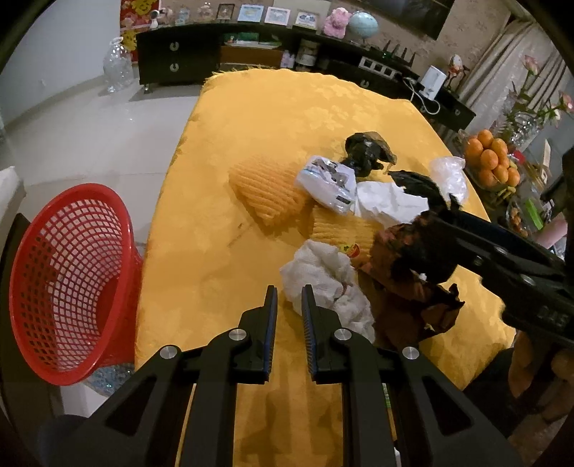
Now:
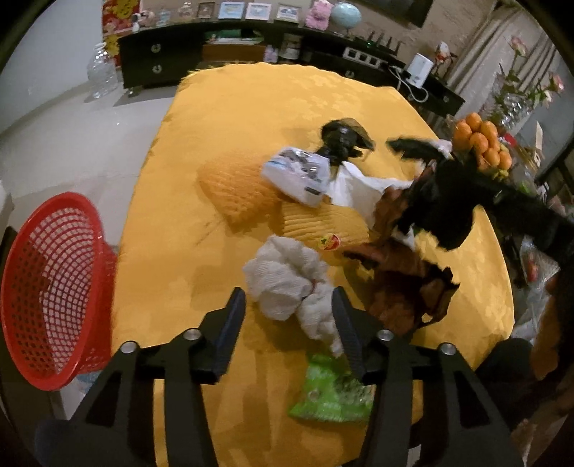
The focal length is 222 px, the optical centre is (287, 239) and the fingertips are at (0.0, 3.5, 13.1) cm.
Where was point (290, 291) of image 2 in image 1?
[326, 292]
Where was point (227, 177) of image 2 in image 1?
[261, 181]
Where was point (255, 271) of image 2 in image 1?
[293, 272]
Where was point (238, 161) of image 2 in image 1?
[269, 167]
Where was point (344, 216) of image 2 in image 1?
[367, 226]
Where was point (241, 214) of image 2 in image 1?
[274, 218]
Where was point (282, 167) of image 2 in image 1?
[316, 176]
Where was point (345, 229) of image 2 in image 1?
[367, 239]
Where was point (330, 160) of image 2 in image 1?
[355, 171]
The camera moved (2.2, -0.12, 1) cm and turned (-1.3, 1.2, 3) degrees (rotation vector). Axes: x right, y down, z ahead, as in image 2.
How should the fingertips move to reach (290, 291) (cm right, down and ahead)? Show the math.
Match in image 1: (326, 292)
Lens distortion: small
Corrected for the turn = (326, 292) rotated by (1.3, -1.2, -3) degrees = (324, 285)
Disparity in x = 324 - 290 = 34 px
Pixels from centre = 324 - 287 = 37 px
Depth = (focal length * move right - pixels from centre * move ahead) / disparity = (222 * 2.2 - 37 * 1) / 34 = (488.4 - 37) / 34 = 451.4 / 34 = 13.3 cm
Right of the camera = (x - centre x) * depth / focal length = (290 - 287) * 13.3 / 222 = 0.2 cm
Down from the camera = (y - centre y) * depth / focal length = (291 - 239) * 13.3 / 222 = 3.1 cm
Offset = (right, down, depth) - fingertips = (0.2, 3.1, 13.3) - (0.0, 3.5, 13.1) = (0.2, -0.4, 0.2) cm
Between the fingers? yes
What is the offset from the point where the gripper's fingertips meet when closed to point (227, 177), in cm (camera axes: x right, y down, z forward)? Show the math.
Match in image 1: (261, 181)
Lens distortion: small
Corrected for the turn = (261, 181) rotated by (1.3, -1.2, -3) degrees = (253, 177)
Disparity in x = 253 - 227 = 26 px
Pixels from centre = 253 - 287 = -34 px
Depth = (focal length * move right - pixels from centre * move ahead) / disparity = (222 * 2.2 - (-34) * 1) / 26 = (488.4 - (-34)) / 26 = 522.4 / 26 = 20.1 cm
Right of the camera: about -5.7 cm
Down from the camera: about -5.9 cm
Offset = (right, down, depth) - fingertips = (-5.7, -5.9, 20.1) - (0.0, 3.5, 13.1) = (-5.7, -9.4, 7.0) cm
Between the fingers? no
